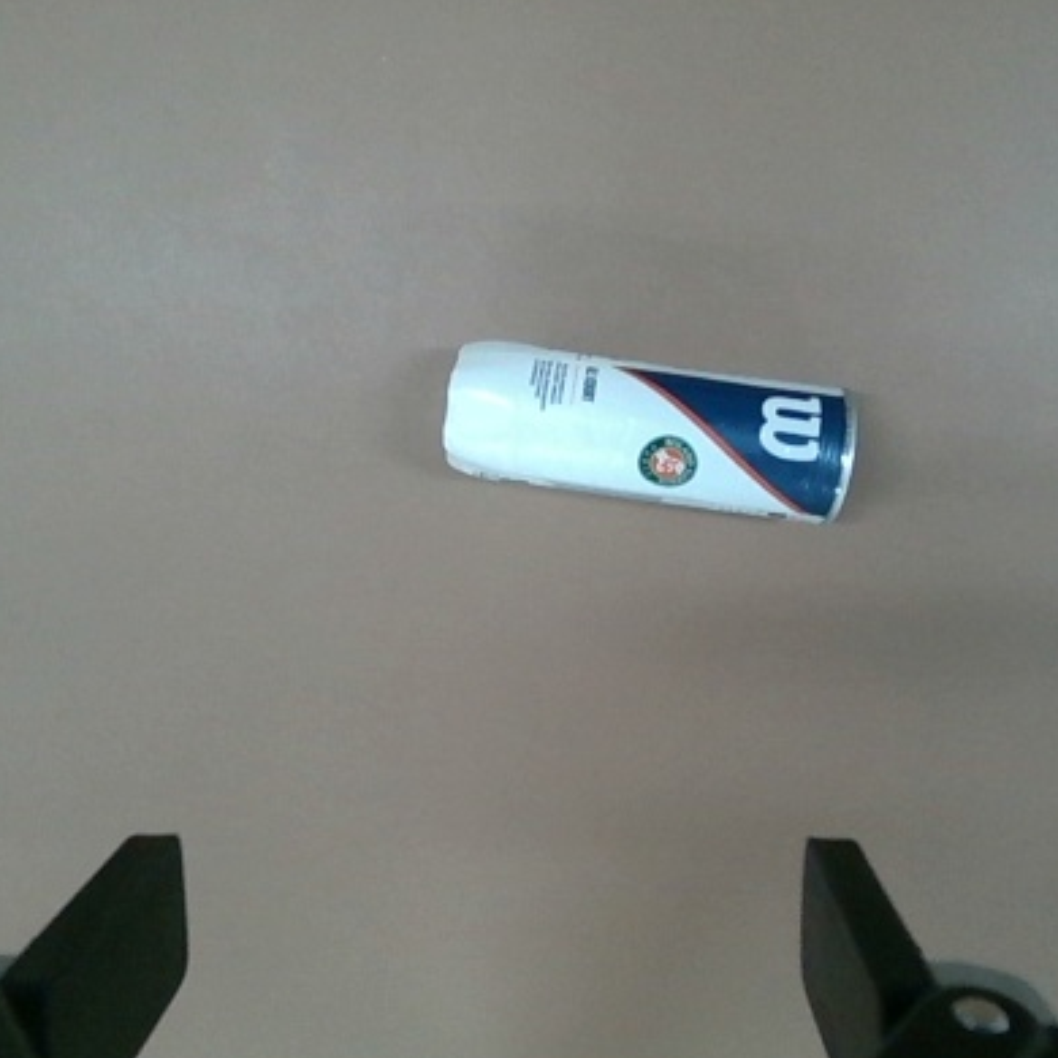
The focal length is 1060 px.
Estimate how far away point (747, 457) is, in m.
0.536
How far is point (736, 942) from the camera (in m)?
0.656
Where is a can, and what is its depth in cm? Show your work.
Pixel: (633, 429)
Endpoints: (449, 403), (852, 460)
Apparent size = sqrt((852 - 449)**2 + (460 - 403)**2) = 407 px
Real size ~ 20.8 cm
Distance = focal length * real size / apparent size = 1060 * 20.8 / 407 = 54.2 cm
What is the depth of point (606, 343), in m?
0.604
